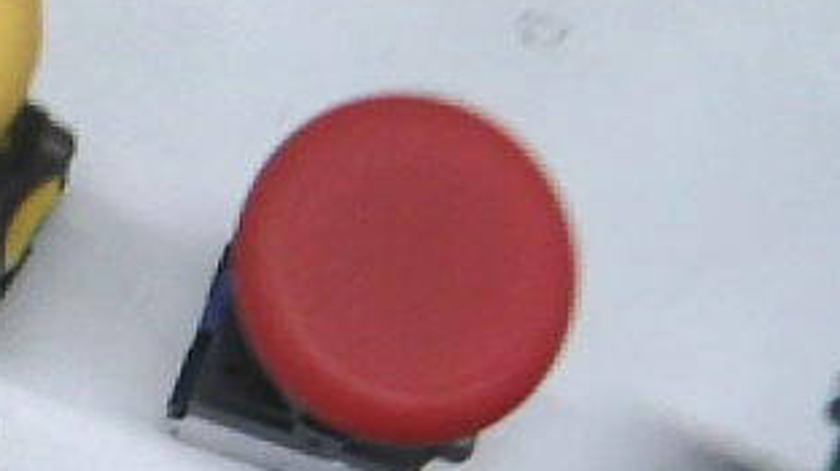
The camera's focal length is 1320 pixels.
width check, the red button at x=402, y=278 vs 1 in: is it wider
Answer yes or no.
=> Yes
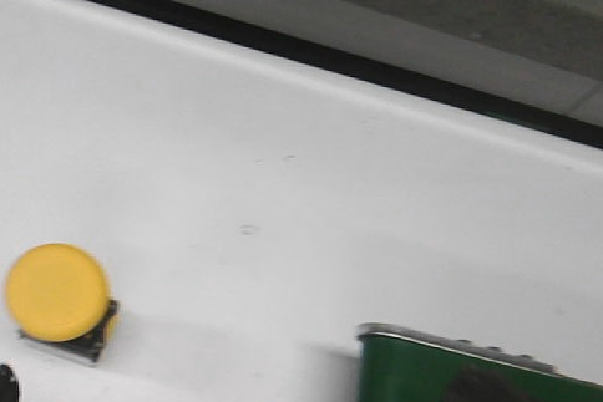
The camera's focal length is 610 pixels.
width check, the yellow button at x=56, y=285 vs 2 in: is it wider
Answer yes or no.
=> No
